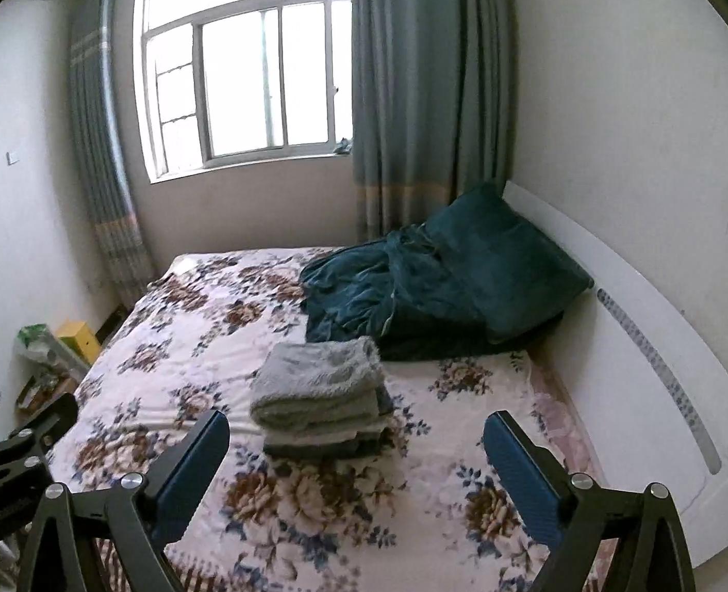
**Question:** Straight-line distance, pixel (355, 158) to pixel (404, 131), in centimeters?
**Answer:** About 29.3 centimeters apart.

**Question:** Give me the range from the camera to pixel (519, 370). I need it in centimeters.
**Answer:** Depth: 92.0 centimeters.

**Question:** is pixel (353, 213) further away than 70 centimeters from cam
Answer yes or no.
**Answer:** yes

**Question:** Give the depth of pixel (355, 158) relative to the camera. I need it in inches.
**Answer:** I'd estimate 59.6 inches.

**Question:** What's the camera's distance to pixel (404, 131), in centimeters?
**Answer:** Pixel (404, 131) sits about 141.9 centimeters away.

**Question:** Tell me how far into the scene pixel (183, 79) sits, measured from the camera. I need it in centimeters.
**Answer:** It's roughly 139.3 centimeters from the lens.

